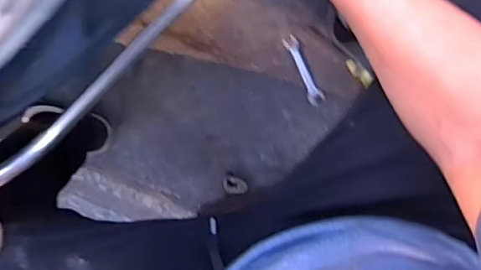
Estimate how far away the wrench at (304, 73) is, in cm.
96.7
